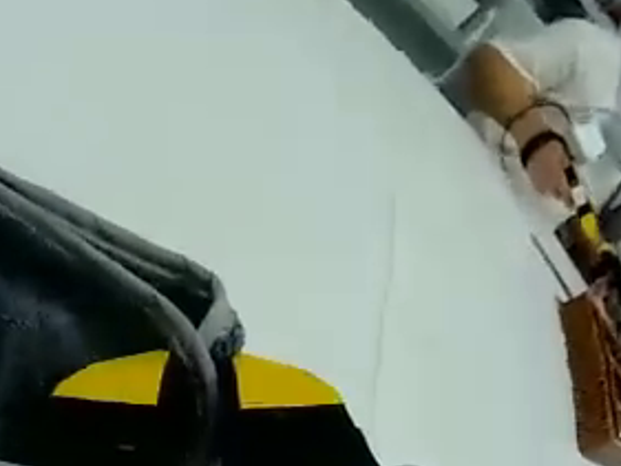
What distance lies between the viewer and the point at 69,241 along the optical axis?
0.448ft

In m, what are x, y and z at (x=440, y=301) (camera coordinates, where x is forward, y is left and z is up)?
(0.395, -0.114, -0.061)

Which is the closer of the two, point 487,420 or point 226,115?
point 226,115

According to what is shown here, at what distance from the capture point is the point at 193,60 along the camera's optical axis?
30.3cm

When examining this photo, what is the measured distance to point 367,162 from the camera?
16.39 inches

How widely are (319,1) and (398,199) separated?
324mm

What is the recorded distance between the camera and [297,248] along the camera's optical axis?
0.938 ft

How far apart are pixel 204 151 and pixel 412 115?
0.379 metres

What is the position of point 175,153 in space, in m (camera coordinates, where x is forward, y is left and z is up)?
(0.248, 0.074, 0.044)

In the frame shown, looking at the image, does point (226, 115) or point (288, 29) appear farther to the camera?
point (288, 29)

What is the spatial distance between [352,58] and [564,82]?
0.540 metres

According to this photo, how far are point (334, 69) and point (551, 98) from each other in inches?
22.90

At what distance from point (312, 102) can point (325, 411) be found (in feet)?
1.118

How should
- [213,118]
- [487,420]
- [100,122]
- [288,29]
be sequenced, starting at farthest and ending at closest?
[288,29] → [487,420] → [213,118] → [100,122]

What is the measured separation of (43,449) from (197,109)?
0.807 feet

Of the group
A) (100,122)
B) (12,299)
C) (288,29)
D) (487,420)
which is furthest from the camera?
(288,29)

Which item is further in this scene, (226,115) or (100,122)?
(226,115)

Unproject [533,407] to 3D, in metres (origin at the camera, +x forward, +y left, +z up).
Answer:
(0.462, -0.261, -0.202)

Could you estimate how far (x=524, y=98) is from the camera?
2.742 feet

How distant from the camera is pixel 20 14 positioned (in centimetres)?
20.7

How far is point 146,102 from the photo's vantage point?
0.251 m

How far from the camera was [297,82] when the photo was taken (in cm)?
39.7

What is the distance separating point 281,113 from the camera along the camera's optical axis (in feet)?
1.150
